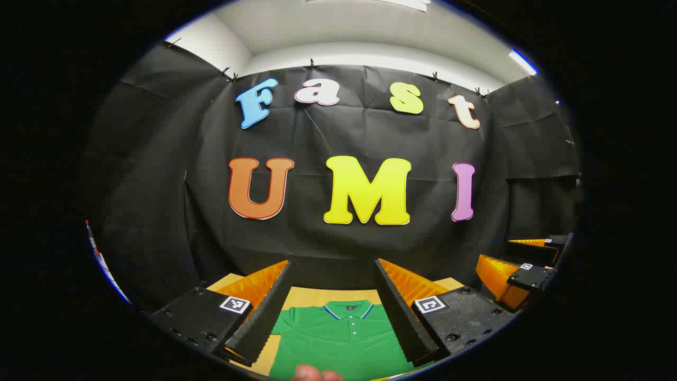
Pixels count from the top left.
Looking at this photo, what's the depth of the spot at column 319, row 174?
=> approx. 0.639 m
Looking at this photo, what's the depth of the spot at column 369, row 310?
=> approx. 0.427 m
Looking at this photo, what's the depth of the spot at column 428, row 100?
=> approx. 0.643 m
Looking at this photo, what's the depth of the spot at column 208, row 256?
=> approx. 0.576 m
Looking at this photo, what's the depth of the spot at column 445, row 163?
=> approx. 0.618 m
